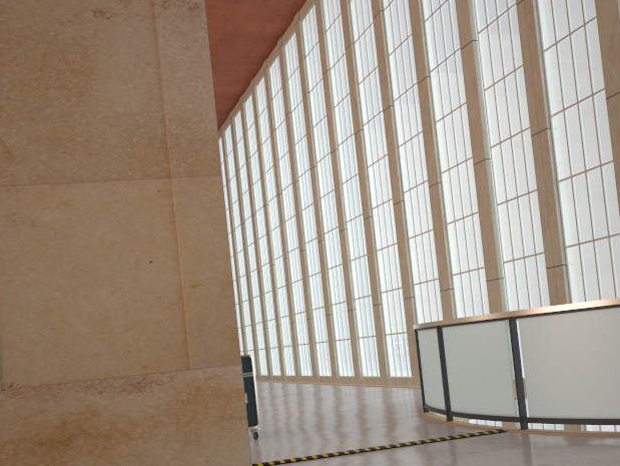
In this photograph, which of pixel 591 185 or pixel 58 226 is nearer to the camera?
pixel 58 226

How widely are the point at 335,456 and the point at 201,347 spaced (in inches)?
143

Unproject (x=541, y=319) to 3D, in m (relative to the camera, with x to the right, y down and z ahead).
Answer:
(3.26, 1.21, 12.41)

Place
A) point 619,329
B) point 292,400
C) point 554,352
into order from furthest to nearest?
1. point 292,400
2. point 554,352
3. point 619,329

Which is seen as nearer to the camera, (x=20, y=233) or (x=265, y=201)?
(x=20, y=233)

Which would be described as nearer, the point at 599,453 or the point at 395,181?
the point at 599,453

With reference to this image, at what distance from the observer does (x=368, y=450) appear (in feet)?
40.3

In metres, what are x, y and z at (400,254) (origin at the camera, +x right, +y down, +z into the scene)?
(3.32, 0.79, 32.70)

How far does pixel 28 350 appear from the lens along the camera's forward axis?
29.4 feet

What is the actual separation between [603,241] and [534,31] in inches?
232

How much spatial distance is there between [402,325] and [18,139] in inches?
992

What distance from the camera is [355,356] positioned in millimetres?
38233

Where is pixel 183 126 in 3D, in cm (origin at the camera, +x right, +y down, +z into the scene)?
(-136, -114, 974)

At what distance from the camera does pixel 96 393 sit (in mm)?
9051

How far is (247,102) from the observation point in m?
54.8

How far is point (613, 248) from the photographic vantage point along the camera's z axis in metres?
20.7

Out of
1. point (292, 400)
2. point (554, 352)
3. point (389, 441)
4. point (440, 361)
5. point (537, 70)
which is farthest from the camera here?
point (292, 400)

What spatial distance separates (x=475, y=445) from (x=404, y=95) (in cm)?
2162

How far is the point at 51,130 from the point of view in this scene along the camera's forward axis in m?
9.37

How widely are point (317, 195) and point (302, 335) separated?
8.41 metres

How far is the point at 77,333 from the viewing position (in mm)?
9124

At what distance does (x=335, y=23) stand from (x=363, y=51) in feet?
11.8

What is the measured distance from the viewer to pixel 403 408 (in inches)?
754
